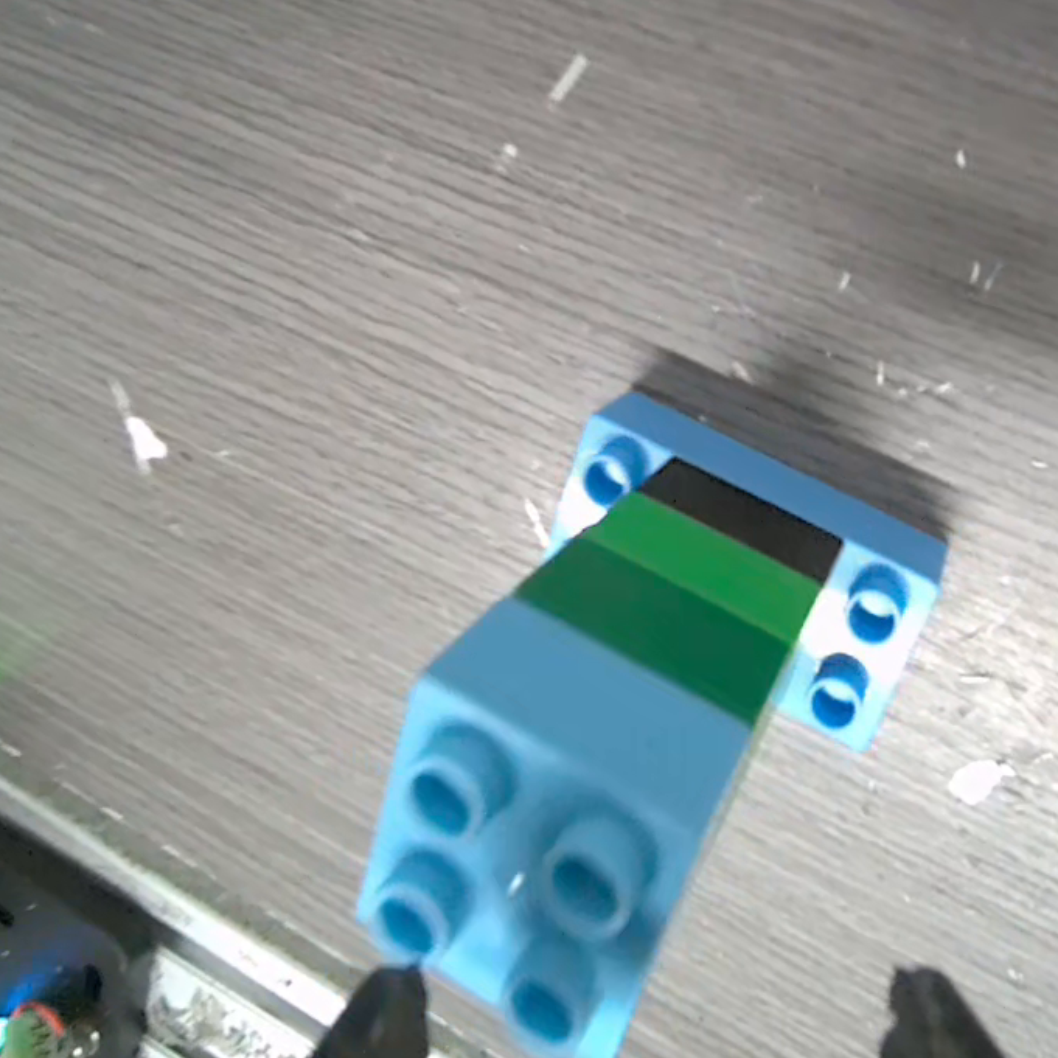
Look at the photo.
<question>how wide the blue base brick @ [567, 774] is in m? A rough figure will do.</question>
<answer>approximately 0.03 metres</answer>
